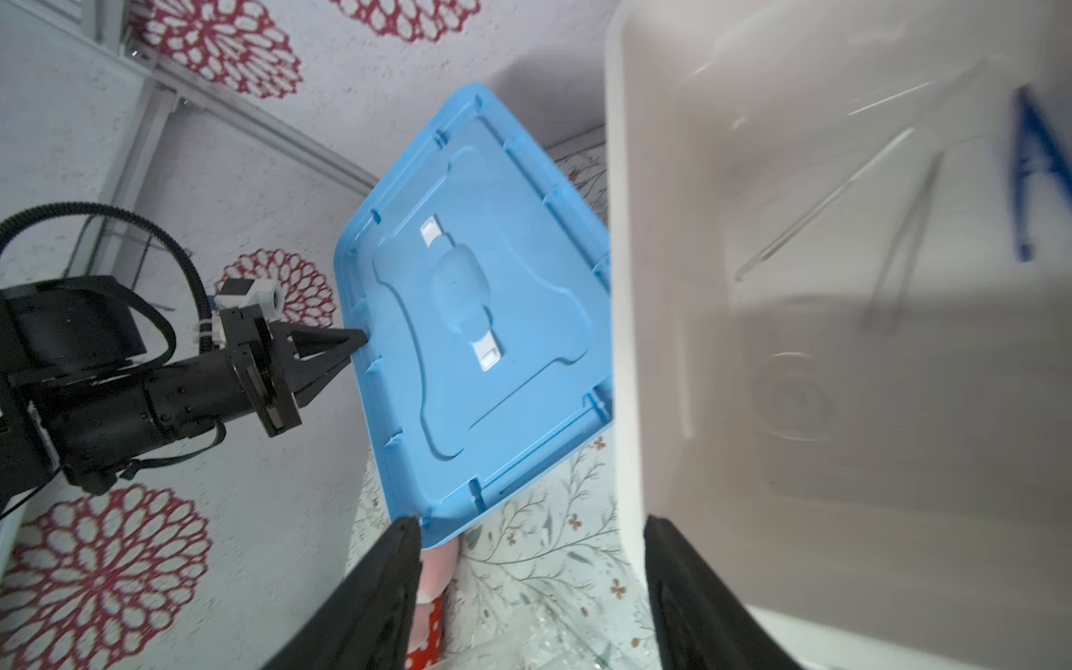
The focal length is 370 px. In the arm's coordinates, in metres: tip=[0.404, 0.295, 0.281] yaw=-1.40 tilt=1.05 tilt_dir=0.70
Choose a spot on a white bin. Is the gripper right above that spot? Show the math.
White bin: at (850, 448)
Where the gripper would land: (760, 500)
Offset right in the picture ~ 0.060 m
Offset up in the picture ~ 0.031 m
Picture right, in the arm's axes = (cos(yaw), sin(yaw)) = (cos(-1.40), sin(-1.40)) = (0.170, -0.985)
Picture up, in the arm's axes = (-sin(yaw), cos(yaw)) = (0.985, 0.170)
Move = offset right * picture right + offset up * picture up = 0.060 * (0.170, -0.985) + 0.031 * (0.985, 0.170) = (0.041, -0.054) m
New position = tip + move = (0.404, 0.295) + (0.041, -0.054) = (0.445, 0.241) m
Distance to move = sqrt(0.041**2 + (-0.054)**2) = 0.068 m
Lined up (within 0.02 m)? 0.068 >= 0.02, so no
